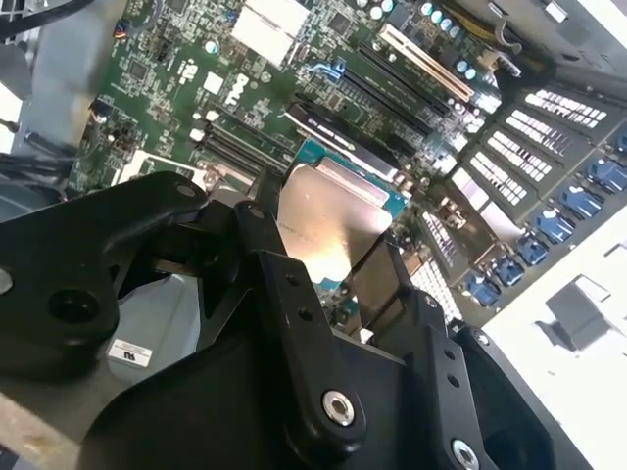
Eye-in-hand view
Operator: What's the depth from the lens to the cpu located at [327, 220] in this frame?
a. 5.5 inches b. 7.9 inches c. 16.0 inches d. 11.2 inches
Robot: a.
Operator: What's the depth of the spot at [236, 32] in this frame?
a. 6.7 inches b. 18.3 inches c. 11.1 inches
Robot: c.
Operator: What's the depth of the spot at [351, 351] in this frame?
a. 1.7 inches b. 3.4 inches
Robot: b.
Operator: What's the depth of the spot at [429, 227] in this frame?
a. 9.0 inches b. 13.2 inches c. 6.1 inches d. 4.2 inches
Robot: b.
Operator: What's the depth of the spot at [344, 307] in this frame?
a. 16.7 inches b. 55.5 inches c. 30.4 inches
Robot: a.
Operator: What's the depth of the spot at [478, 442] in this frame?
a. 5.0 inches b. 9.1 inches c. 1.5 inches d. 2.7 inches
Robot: d.
